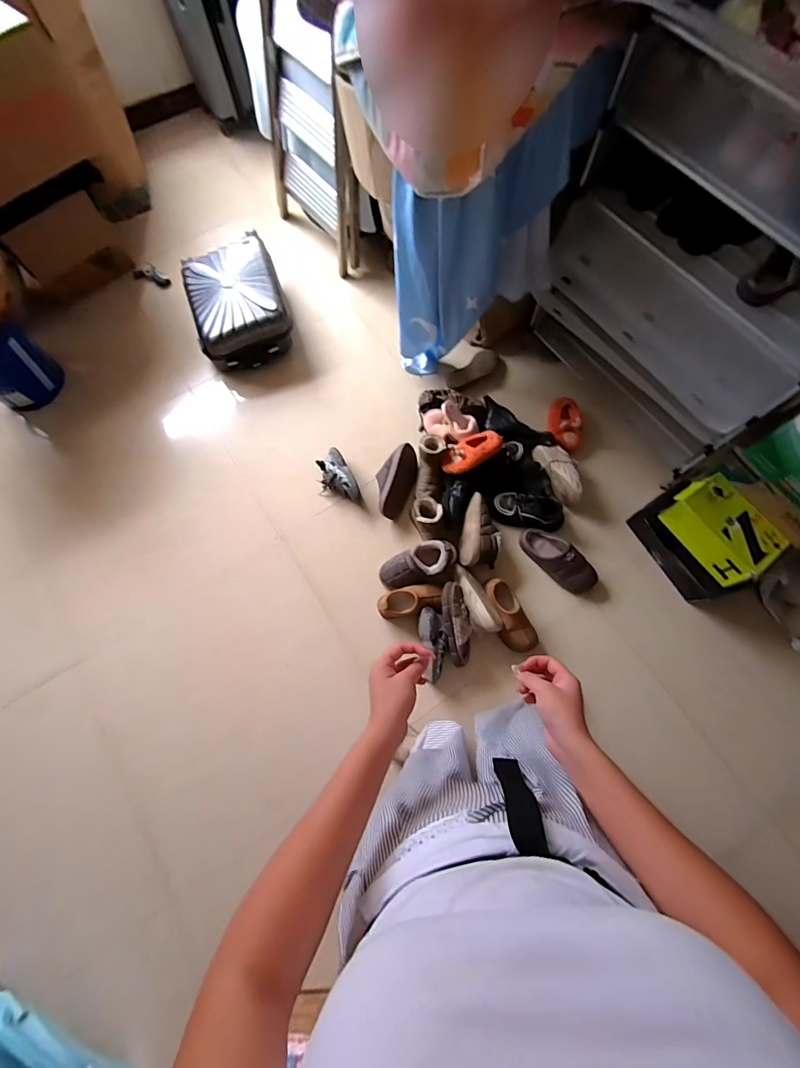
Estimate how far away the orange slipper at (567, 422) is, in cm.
165.6
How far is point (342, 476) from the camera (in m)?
1.554
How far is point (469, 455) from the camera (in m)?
1.492
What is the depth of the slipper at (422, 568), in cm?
143.0
